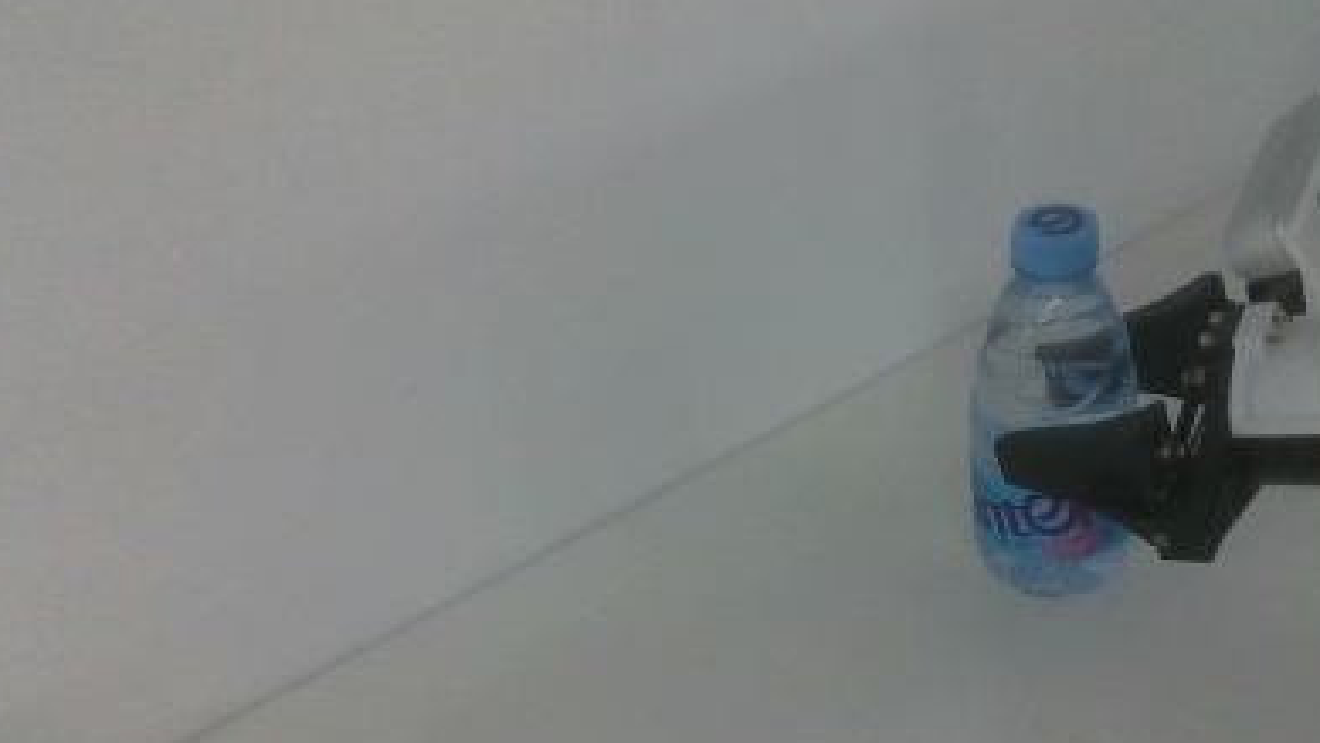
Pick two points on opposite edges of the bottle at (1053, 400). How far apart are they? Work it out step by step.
True size ≈ 16.0 cm
Edges: (1053, 205), (1053, 595)
Size in the image = 595 - 205 = 390 px
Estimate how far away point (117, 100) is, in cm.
50.4
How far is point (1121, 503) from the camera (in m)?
0.553
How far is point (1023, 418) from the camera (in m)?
0.583
